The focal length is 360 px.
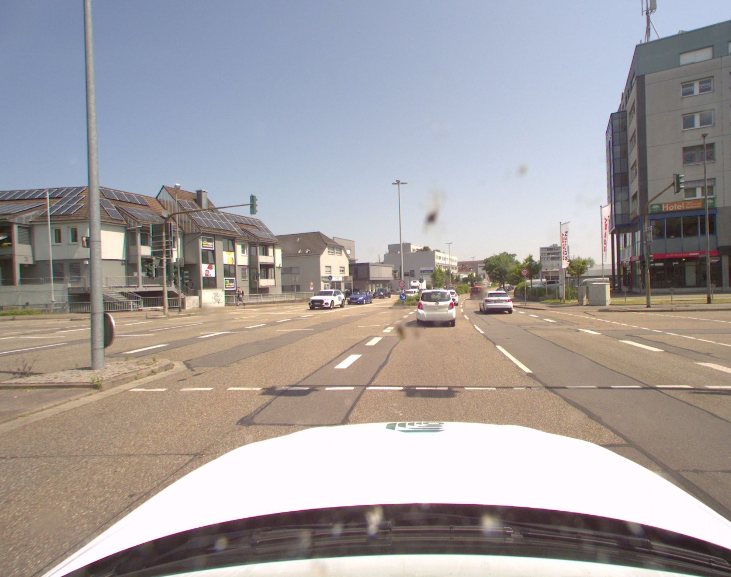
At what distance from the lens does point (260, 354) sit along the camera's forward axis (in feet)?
29.9

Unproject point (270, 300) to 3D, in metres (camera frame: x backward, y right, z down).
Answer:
(-43.23, -10.75, 1.31)

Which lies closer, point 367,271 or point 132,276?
point 132,276

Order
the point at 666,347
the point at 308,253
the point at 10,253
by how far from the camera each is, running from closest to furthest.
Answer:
the point at 666,347 < the point at 10,253 < the point at 308,253

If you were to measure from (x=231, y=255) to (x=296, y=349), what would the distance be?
37035 mm

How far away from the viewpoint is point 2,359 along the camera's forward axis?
9.57 m

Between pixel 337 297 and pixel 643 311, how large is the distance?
852 inches

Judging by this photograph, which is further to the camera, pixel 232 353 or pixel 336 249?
pixel 336 249

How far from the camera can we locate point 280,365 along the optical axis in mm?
7767

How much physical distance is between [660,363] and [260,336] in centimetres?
1122

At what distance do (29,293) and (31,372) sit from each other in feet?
110

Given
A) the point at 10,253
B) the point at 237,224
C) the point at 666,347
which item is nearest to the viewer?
the point at 666,347

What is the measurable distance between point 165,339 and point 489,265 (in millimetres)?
71262

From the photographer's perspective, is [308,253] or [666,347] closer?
[666,347]

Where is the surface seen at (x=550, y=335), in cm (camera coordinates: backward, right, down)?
(-1078, 593, 149)

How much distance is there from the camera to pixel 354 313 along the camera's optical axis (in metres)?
23.6

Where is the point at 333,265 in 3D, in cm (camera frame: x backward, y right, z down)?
(-6726, -556, -426)

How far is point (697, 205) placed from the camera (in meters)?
27.9

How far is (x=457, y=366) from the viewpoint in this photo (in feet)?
22.9

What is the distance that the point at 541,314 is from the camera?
1948 cm

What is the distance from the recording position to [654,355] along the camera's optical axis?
720 centimetres

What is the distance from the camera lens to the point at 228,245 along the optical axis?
44.5 m

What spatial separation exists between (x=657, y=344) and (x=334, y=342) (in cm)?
882
